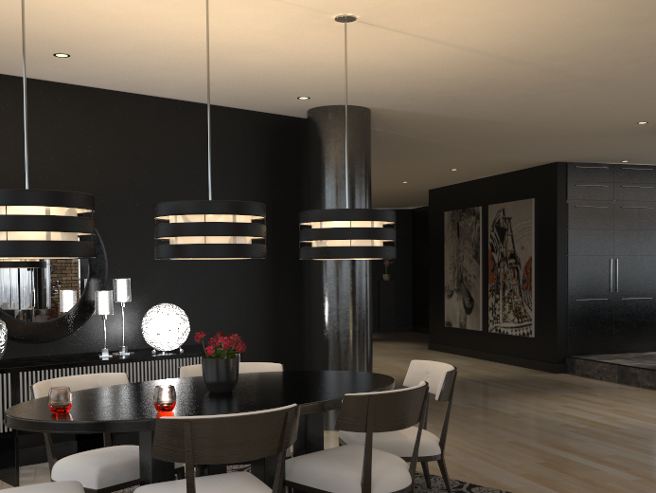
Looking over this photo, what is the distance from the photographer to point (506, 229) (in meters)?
12.0

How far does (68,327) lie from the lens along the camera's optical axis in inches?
238

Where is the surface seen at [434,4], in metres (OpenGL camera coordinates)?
(0.56, 1.26, -4.47)

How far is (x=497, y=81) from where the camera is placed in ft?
20.6

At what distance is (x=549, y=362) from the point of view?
36.0ft

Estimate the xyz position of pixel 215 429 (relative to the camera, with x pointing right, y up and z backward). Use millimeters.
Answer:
(-430, -695, -3141)

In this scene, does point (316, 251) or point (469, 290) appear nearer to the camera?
point (316, 251)

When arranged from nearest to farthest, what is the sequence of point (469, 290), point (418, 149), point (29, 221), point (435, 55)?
point (29, 221) < point (435, 55) < point (418, 149) < point (469, 290)

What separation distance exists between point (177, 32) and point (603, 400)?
5899 mm

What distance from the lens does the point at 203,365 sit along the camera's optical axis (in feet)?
13.2

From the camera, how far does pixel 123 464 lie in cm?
398

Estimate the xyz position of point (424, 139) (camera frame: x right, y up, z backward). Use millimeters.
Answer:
(1023, 1123, -8990)

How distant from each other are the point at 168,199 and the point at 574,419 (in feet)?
13.3

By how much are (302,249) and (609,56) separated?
8.43ft

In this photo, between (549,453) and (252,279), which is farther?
(252,279)

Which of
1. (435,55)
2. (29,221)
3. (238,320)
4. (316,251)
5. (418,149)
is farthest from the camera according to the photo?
(418,149)

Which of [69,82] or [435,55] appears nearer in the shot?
[435,55]

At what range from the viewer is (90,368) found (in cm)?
553

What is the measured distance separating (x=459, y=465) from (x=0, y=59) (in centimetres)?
408

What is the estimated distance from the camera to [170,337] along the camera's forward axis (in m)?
6.00

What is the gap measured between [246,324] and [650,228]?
6602 millimetres

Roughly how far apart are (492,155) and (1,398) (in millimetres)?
6803

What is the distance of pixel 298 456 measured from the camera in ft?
13.4
